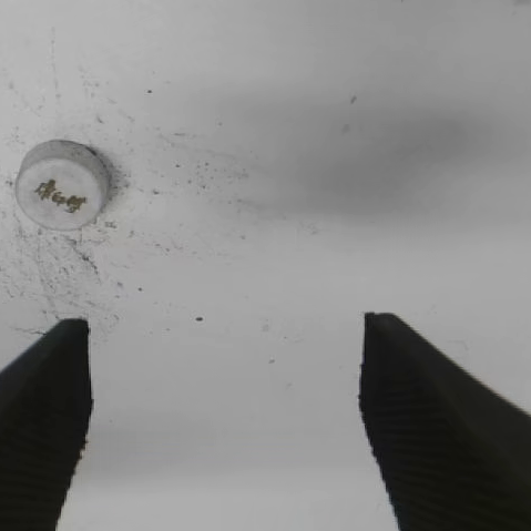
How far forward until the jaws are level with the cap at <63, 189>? To be level with the cap at <63, 189>, the gripper must still advance 7cm.
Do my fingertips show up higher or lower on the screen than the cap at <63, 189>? In the frame, the fingertips appear lower than the cap at <63, 189>.
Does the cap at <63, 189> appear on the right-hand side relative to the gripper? No.
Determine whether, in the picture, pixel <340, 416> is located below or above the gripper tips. Pixel <340, 416> appears below the gripper tips in the picture.
